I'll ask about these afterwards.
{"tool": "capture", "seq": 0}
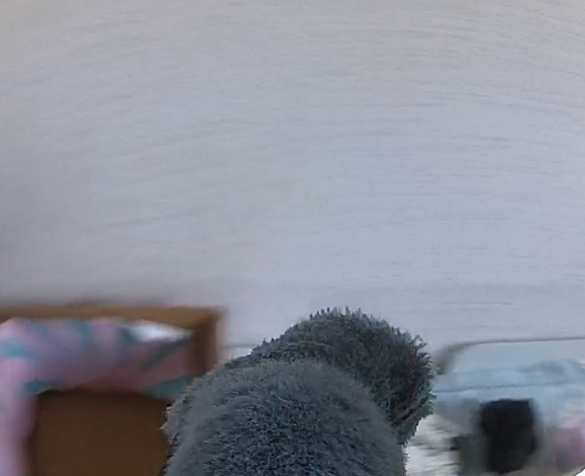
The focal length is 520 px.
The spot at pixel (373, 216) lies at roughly 31.4 cm from the camera.
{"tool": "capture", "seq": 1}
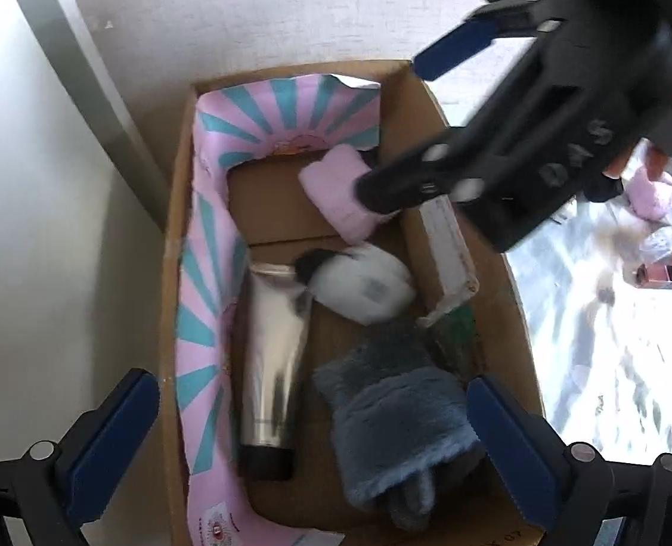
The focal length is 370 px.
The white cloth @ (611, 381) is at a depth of 23.3 cm.
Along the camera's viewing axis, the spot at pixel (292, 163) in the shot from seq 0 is 29.1 cm out.
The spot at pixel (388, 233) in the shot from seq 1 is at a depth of 28.7 cm.
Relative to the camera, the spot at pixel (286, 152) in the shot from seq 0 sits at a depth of 28.6 cm.
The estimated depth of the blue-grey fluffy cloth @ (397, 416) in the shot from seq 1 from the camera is 17.1 cm.
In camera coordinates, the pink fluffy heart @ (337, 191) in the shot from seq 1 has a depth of 26.4 cm.
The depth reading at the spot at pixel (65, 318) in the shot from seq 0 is 32.3 cm.
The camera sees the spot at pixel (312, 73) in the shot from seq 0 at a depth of 25.8 cm.
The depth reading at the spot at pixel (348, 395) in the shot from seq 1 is 20.4 cm.
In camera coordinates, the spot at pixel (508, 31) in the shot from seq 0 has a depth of 24.3 cm.
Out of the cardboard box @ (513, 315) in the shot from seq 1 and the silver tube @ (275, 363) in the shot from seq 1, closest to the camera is the cardboard box.
